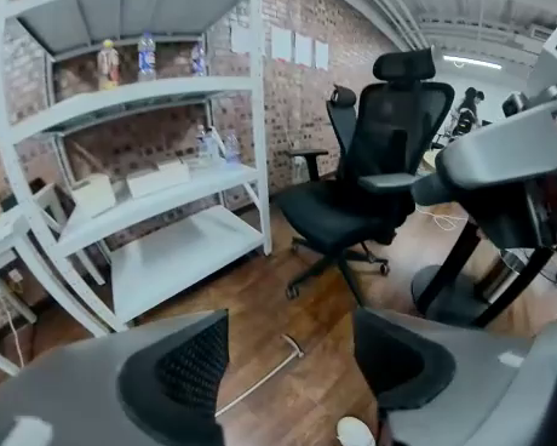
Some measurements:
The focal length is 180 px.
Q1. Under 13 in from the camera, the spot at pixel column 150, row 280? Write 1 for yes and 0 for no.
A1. 0

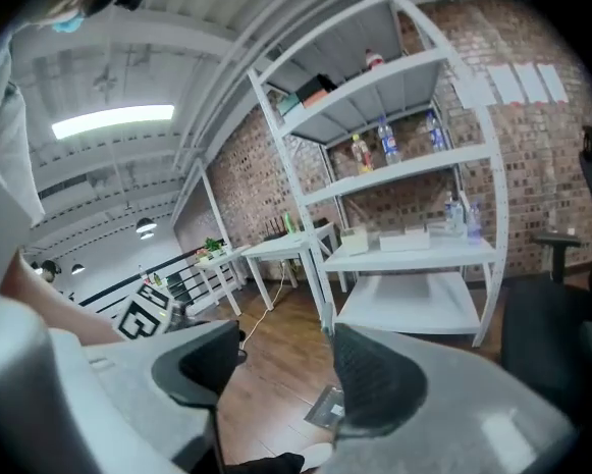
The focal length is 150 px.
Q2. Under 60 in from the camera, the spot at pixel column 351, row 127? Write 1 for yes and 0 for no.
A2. 1

